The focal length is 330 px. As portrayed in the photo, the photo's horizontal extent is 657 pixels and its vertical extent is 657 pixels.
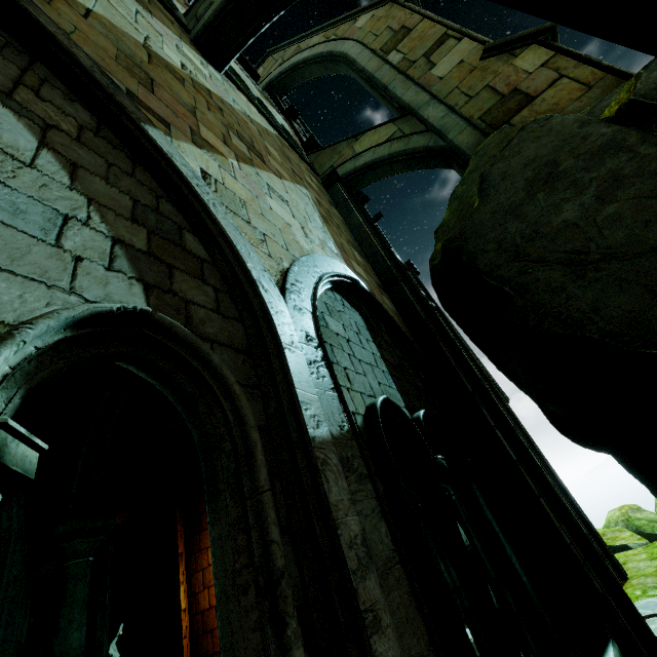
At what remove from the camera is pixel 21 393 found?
0.95 meters

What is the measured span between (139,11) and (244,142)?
6.81 feet

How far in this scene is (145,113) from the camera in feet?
8.69

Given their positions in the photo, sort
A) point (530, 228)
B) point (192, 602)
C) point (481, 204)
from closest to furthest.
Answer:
1. point (530, 228)
2. point (481, 204)
3. point (192, 602)

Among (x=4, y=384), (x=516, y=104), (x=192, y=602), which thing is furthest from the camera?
(x=192, y=602)

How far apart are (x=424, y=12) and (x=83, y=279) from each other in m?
12.4

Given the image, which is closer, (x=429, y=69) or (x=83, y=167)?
(x=83, y=167)

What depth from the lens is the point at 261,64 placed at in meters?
15.3

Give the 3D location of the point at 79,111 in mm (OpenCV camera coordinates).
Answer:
(-1533, -1337, 2023)

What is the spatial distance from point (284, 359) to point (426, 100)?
351 inches

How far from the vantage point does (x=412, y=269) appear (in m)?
13.0

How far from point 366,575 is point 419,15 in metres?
13.2

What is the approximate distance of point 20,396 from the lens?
948 mm

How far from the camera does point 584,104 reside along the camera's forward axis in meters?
5.86

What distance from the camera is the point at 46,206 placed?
1.41 m

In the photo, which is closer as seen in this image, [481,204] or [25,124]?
[25,124]

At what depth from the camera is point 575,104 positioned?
19.5ft

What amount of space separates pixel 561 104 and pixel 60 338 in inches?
330

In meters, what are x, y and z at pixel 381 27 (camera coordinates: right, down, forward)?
(1.69, -9.62, 10.49)

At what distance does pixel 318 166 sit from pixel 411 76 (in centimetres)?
334

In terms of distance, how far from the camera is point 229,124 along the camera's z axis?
4719 mm

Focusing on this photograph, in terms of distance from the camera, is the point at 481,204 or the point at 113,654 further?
the point at 113,654

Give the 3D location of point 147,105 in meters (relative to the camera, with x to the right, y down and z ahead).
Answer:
(-1.53, -1.89, 2.78)
